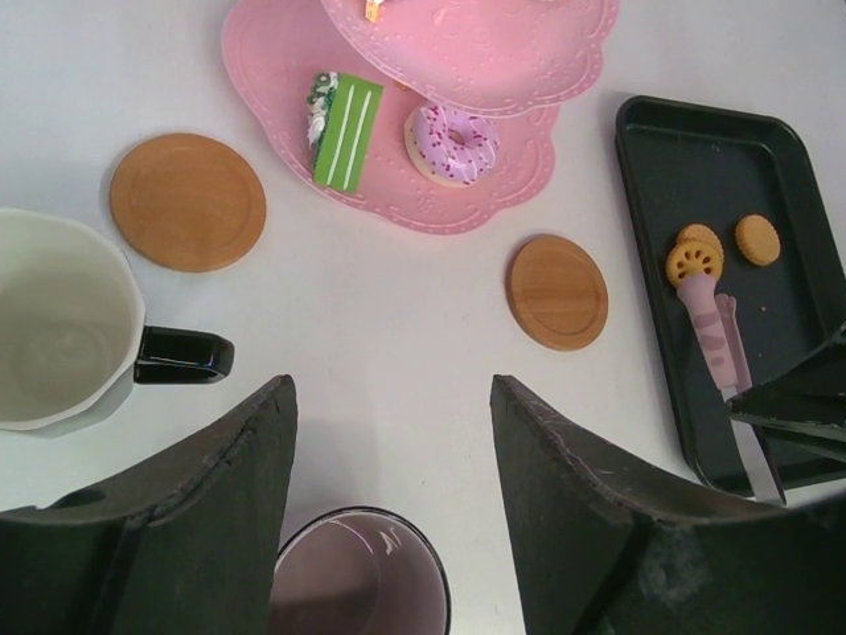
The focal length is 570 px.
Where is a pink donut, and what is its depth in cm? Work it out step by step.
Pixel: (448, 135)
Opposite edges: (406, 134), (495, 161)
Span in pixels = √((495 − 406)² + (161 − 134)²) = 93 px
True span ≈ 6.5 cm
Depth = focal length × true span / span in pixels = 570 × 6.5 / 93 = 39.8 cm
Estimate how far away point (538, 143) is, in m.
0.448
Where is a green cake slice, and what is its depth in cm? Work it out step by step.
Pixel: (340, 159)
Opposite edges: (331, 188), (360, 80)
Span in pixels = √((360 − 331)² + (188 − 80)²) = 112 px
True span ≈ 7.0 cm
Depth = focal length × true span / span in pixels = 570 × 7.0 / 112 = 35.6 cm
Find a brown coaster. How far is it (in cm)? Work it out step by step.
Pixel: (184, 191)
Opposite edges: (110, 203), (265, 203)
Span in pixels = 265 − 110 = 155 px
True span ≈ 8.9 cm
Depth = focal length × true span / span in pixels = 570 × 8.9 / 155 = 32.7 cm
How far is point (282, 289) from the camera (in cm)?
35.8
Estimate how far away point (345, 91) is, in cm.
35.5
